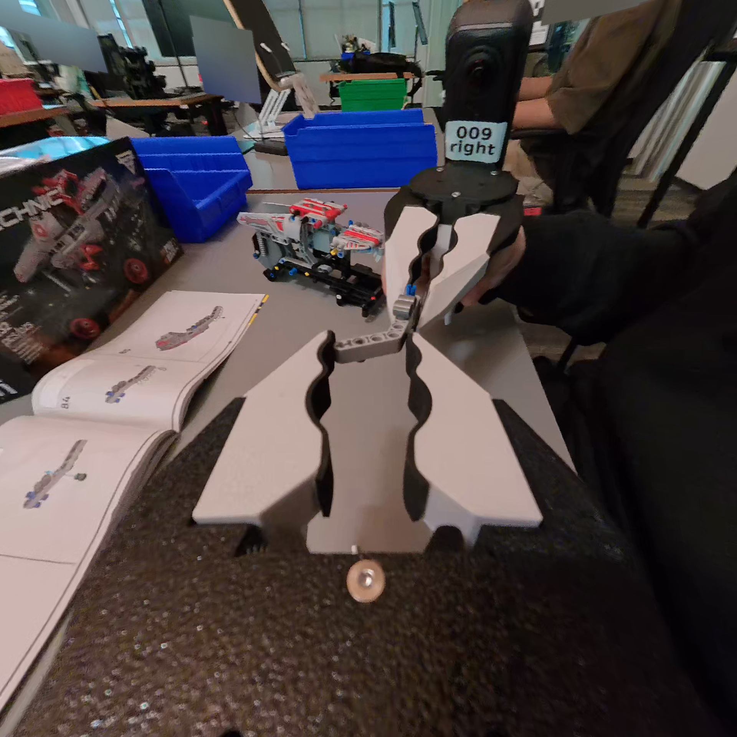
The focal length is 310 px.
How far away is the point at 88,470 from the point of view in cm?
20.2

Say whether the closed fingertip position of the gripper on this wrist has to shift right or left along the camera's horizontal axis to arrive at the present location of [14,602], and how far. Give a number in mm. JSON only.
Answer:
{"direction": "left", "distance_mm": 188}

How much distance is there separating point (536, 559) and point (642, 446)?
0.197m

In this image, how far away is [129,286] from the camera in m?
0.361

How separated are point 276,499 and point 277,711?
3.2cm

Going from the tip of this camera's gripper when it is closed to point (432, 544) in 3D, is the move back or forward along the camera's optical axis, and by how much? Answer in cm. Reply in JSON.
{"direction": "back", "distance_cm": 9.4}

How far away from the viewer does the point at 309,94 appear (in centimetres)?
110.6

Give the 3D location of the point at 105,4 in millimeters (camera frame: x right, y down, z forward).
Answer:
(-3959, -5484, 4652)

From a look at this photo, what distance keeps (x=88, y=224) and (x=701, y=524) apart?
523mm

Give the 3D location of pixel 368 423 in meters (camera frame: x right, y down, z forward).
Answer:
(0.000, 0.042, 0.240)

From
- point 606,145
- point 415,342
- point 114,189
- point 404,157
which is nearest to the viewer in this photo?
point 415,342

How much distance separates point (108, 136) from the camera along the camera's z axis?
2383mm

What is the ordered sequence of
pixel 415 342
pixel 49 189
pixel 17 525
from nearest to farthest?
pixel 415 342 → pixel 17 525 → pixel 49 189

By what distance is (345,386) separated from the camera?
0.267m

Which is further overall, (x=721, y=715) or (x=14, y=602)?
(x=14, y=602)

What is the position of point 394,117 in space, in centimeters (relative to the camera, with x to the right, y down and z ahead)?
(5.8, -57.4, 70.7)

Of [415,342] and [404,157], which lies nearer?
[415,342]

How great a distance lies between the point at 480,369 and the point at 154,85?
3.635 meters

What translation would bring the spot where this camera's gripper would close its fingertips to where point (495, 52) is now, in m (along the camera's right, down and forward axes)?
(0.070, -0.159, 0.017)

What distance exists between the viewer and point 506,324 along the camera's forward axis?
0.319 m

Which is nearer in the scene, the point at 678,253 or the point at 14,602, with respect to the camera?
the point at 14,602

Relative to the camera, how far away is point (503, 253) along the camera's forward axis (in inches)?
9.04

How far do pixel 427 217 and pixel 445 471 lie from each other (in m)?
0.186

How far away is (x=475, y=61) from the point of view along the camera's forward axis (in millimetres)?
176

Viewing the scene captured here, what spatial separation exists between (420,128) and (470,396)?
63.6 centimetres

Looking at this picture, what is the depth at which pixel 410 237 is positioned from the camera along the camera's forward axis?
0.644 feet

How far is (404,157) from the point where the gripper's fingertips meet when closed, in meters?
0.593
